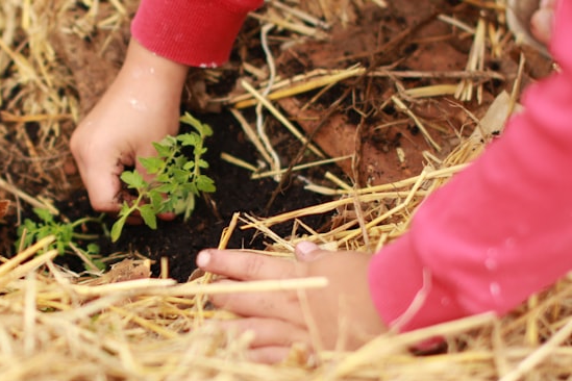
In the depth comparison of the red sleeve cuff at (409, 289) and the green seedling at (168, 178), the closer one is the red sleeve cuff.
